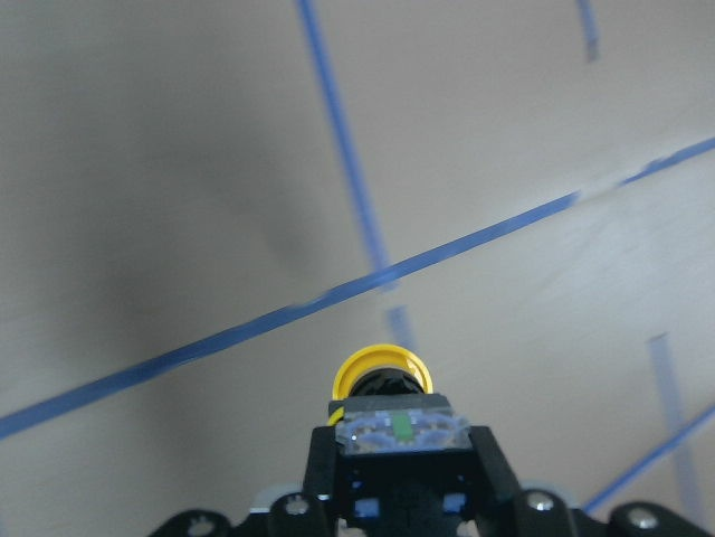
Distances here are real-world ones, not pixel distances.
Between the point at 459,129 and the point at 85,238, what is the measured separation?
0.918 ft

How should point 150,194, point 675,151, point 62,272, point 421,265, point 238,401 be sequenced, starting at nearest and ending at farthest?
point 62,272 < point 150,194 < point 238,401 < point 421,265 < point 675,151

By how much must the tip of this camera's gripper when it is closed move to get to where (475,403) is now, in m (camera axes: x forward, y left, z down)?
(0.252, -0.079, 0.048)

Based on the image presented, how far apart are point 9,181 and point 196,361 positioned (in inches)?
5.25

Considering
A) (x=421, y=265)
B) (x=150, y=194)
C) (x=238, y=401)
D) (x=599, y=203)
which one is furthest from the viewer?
(x=599, y=203)

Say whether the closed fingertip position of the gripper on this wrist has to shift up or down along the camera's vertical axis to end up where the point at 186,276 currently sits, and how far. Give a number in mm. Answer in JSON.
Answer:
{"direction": "up", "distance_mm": 54}

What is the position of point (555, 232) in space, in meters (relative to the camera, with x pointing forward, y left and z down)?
(0.464, -0.175, -0.034)

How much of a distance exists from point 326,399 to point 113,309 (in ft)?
0.47

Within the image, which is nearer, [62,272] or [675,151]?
[62,272]

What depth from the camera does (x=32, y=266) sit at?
0.859ft

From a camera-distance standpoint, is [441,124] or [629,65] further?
[629,65]

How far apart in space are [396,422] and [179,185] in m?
0.21

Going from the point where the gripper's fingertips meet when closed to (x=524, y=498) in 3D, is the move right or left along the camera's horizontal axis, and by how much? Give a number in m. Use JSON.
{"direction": "right", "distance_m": 0.023}

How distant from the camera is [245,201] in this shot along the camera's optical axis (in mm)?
320

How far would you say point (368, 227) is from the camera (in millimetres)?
365

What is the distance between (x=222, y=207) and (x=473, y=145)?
213 millimetres

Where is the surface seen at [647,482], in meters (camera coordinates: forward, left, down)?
(0.517, -0.287, 0.212)

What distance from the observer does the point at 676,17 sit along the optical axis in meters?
0.57

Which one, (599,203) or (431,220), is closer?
(431,220)

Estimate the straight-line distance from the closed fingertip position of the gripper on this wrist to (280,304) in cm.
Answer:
18.5

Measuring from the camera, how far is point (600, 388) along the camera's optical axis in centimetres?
49.0

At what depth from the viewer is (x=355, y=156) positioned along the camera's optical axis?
1.187ft

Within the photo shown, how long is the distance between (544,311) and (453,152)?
0.533ft

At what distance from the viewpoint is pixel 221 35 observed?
0.32 metres

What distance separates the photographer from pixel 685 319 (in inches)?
22.05

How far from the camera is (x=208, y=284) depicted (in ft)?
1.01

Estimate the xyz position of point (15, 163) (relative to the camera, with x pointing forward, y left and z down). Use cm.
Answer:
(25.9, 17.4, -5.4)
